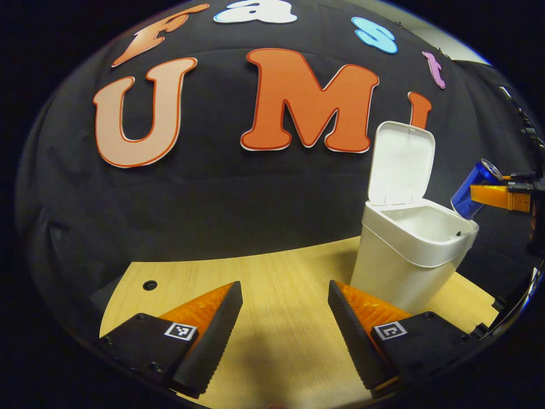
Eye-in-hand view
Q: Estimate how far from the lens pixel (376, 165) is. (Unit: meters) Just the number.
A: 0.311
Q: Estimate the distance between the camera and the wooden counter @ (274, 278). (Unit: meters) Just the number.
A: 0.496
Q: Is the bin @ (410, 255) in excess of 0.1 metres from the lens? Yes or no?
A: Yes
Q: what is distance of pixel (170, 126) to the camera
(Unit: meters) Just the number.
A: 0.322
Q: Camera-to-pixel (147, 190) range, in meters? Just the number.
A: 0.383
